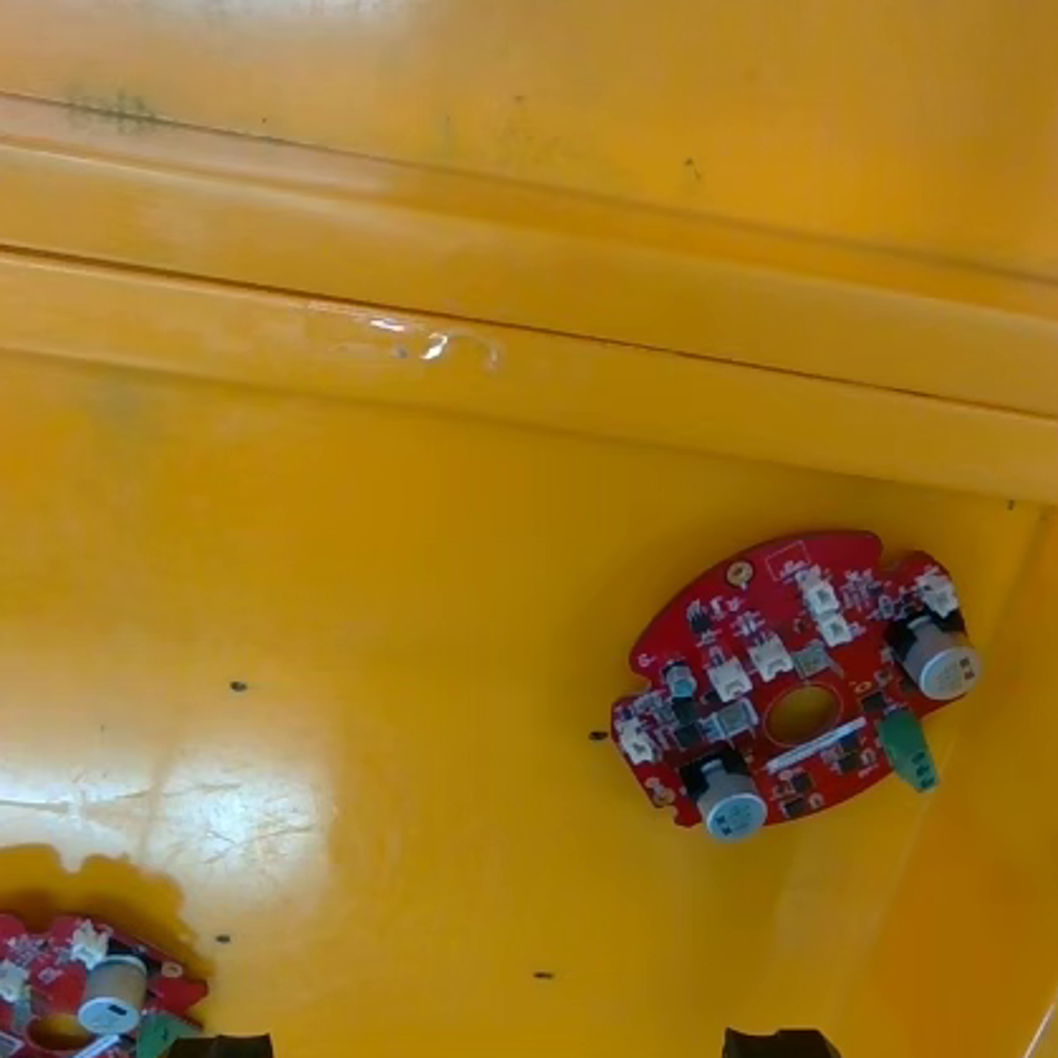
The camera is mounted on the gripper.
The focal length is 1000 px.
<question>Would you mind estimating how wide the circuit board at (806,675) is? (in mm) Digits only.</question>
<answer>87</answer>
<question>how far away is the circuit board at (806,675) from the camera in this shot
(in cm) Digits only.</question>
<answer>24.9</answer>
